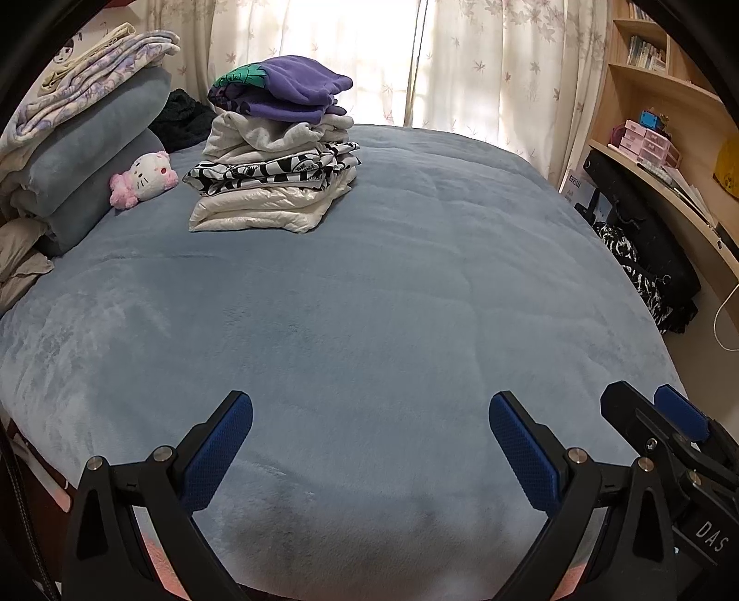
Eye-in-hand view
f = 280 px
Q: depth check: the spot at column 373, row 138 vs the spot at column 301, row 196, which is farther
A: spot at column 373, row 138
Q: How far does the spot at column 345, row 455 lie from the point of view of this shot (centimetres)? Round it. Leave out the unit.
A: 22
Q: How far is the spot at column 416, row 185 from me, looking through this camera (centimetres)? Round it. Leave out the unit.
A: 65
